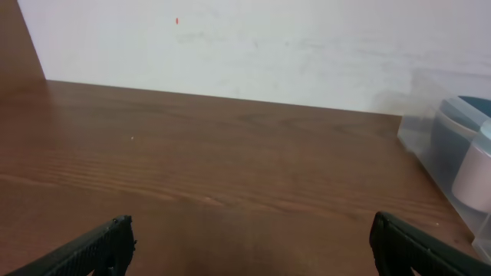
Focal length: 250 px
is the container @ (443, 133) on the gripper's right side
yes
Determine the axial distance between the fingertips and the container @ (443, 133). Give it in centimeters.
27.5
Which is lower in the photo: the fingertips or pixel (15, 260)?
pixel (15, 260)
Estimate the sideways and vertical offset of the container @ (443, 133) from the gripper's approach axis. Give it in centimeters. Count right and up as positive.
[30.4, -8.9]
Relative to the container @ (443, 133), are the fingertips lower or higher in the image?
lower
